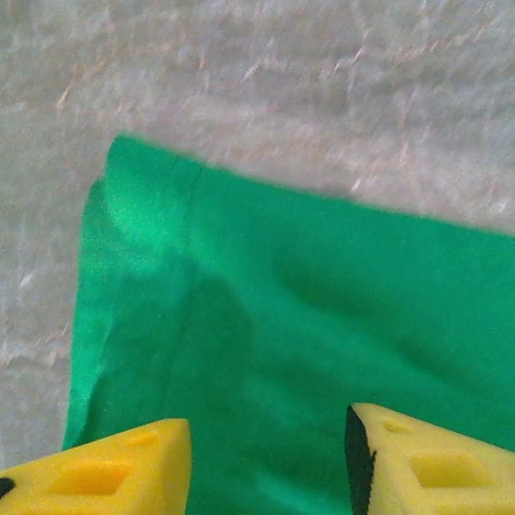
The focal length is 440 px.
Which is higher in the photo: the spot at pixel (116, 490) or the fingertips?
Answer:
the fingertips
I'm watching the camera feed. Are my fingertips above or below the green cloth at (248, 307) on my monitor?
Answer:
below
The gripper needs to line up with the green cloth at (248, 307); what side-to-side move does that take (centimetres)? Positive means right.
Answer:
-0.5
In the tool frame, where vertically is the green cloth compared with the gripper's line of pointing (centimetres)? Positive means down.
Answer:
-1.3
